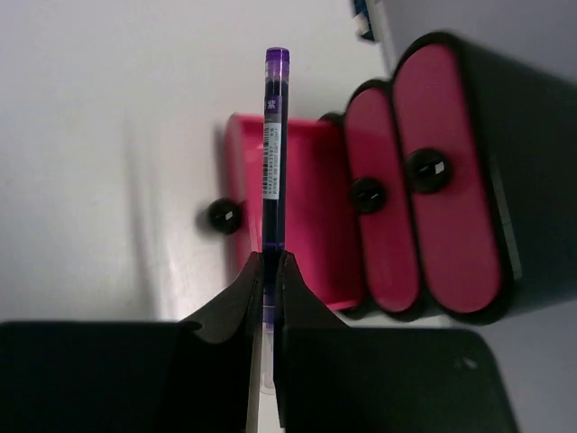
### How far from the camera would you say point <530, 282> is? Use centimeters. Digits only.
20.1

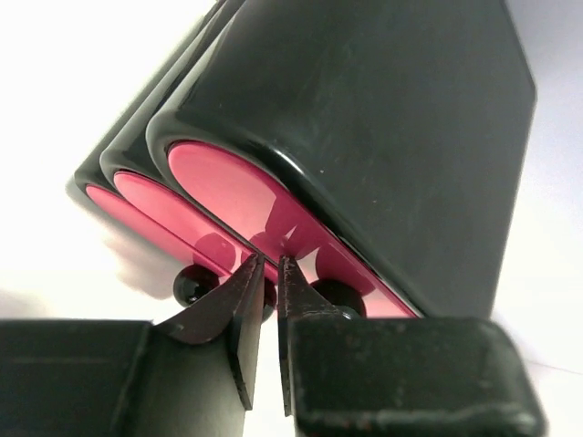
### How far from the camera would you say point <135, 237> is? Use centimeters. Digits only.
24.5

